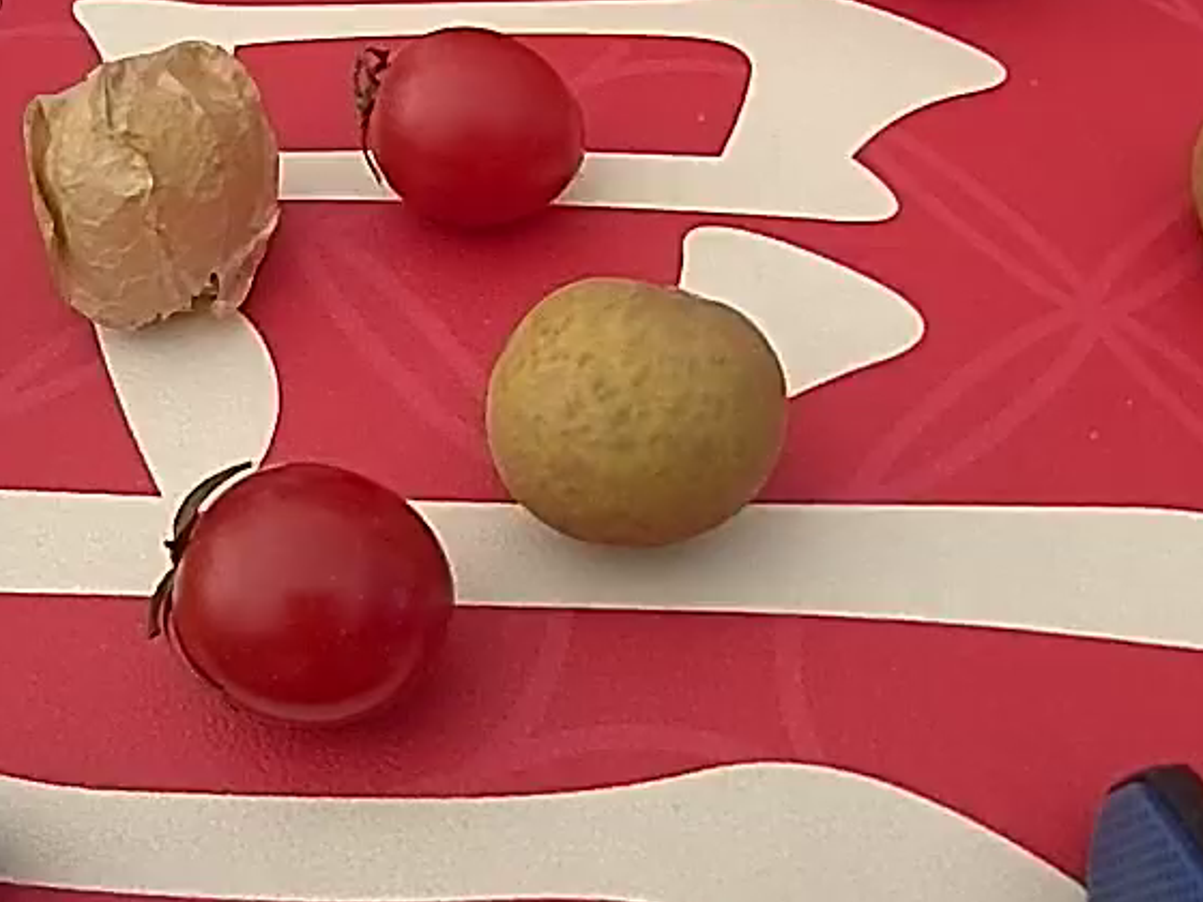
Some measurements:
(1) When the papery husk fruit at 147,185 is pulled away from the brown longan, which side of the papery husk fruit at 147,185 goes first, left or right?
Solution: Left.
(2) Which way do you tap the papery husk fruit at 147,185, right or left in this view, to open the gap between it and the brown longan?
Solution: Left.
